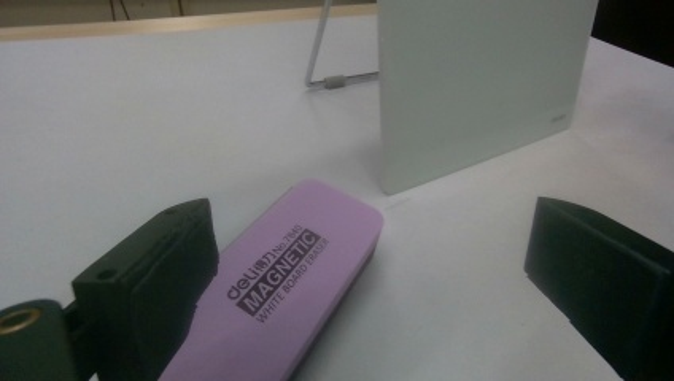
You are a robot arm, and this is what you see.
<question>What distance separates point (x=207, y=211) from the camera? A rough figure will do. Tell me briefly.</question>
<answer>Looks like 9cm.</answer>
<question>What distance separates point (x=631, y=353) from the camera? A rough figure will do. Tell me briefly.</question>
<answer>Looks like 6cm.</answer>
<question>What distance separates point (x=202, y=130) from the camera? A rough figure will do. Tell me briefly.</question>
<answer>Looks like 24cm.</answer>
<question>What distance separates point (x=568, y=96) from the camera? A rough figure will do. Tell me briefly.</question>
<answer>Looks like 29cm.</answer>
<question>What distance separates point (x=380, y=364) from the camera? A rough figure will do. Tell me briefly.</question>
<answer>Looks like 15cm.</answer>
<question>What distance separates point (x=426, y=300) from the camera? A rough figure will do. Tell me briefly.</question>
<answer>Looks like 17cm.</answer>
